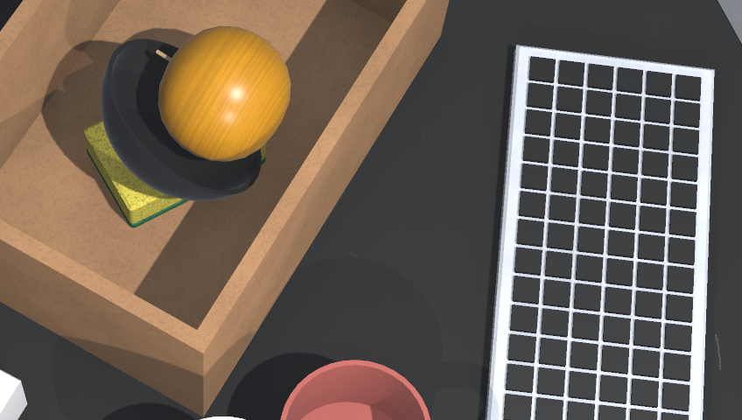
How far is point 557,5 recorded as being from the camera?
4.276 ft

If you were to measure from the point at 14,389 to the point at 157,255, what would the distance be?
0.441 feet

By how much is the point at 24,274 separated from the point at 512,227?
305 millimetres

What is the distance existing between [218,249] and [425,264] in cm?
12.9

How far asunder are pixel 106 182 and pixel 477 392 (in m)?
0.263

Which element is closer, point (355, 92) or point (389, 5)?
point (355, 92)

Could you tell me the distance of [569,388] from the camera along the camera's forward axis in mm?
1185

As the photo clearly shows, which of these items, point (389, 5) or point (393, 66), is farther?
point (389, 5)

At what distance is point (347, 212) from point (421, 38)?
0.118m

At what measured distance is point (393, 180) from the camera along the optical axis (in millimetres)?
1246

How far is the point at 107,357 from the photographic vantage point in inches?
46.26

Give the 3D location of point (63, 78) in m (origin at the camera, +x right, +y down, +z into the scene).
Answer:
(-0.195, -0.083, 1.249)

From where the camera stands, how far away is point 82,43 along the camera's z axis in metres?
1.249

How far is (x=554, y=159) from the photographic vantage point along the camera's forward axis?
48.86 inches

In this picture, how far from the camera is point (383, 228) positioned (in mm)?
1232

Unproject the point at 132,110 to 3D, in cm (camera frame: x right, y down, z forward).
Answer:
(-14.4, -6.0, 118.8)

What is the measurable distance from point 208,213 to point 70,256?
0.089m

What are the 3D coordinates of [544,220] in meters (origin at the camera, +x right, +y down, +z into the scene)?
(0.108, 0.006, 1.228)

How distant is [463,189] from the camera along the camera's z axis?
1.247m

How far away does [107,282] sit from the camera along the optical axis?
1078 mm
